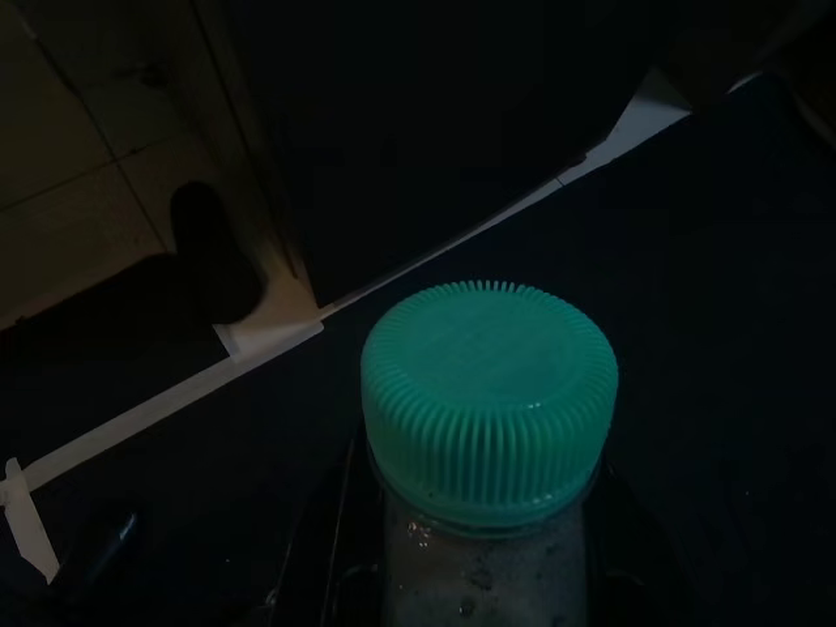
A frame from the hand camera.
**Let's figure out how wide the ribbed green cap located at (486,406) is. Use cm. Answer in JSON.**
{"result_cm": 3.2}

